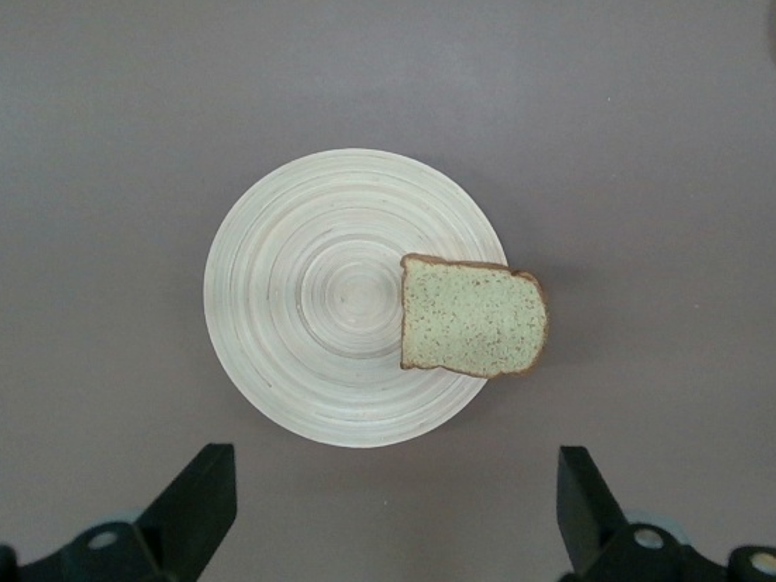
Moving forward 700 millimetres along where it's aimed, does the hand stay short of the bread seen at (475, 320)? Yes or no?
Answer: No
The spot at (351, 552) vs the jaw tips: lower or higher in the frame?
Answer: Lower
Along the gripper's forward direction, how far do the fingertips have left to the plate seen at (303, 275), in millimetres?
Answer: 383 millimetres
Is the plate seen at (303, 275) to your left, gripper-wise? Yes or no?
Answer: Yes
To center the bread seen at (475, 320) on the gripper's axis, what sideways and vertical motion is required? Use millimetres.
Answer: Right by 49 millimetres, down by 35 millimetres
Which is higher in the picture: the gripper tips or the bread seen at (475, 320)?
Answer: The bread seen at (475, 320)
